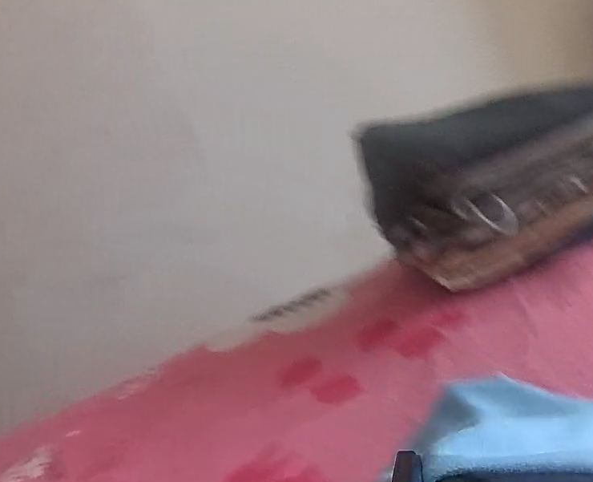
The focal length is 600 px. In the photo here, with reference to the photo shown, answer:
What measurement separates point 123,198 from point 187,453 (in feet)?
3.365

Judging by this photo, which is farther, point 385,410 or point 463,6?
point 463,6

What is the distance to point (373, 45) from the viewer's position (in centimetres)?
138.0

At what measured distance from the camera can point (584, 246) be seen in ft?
1.838

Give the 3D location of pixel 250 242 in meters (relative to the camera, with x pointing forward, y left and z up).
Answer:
(1.497, 0.115, -0.002)

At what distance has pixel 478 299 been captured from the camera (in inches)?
22.25

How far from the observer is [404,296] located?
2.113ft

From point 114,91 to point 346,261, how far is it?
728mm

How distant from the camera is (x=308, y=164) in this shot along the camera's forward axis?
4.765 ft

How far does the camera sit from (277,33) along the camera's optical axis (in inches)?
53.99

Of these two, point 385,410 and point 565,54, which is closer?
point 385,410

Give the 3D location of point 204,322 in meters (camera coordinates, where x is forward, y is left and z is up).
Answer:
(1.542, 0.241, -0.203)

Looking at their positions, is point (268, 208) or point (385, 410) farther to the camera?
point (268, 208)

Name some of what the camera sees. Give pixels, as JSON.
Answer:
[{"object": "light blue shirt", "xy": [552, 433]}]

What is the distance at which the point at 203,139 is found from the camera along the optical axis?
4.695 feet

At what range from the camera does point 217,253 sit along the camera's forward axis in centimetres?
150.2

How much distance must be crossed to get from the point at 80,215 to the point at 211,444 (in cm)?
107.8

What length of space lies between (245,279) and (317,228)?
0.222m
